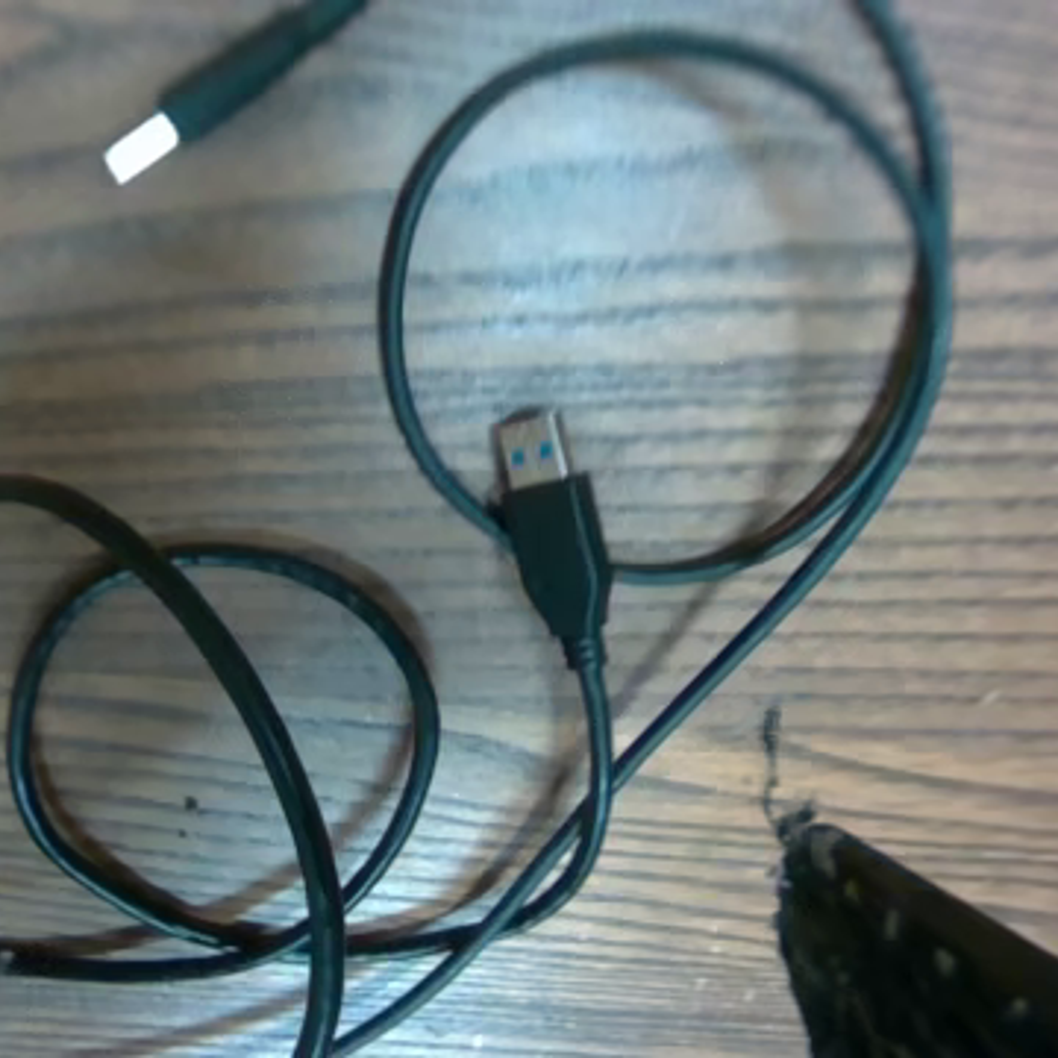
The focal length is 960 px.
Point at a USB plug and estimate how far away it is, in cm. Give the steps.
Location: (548, 509)
Opposite edges: (518, 414), (597, 661)
Span in the image = √((597 - 518)² + (661 - 414)²) = 259 px
Physical span ≈ 5.0 cm
Depth = focal length × physical span / span in the image = 960 × 5.0 / 259 = 18.5 cm
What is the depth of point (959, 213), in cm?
17.9
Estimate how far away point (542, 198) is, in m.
0.174
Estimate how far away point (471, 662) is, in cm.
19.7
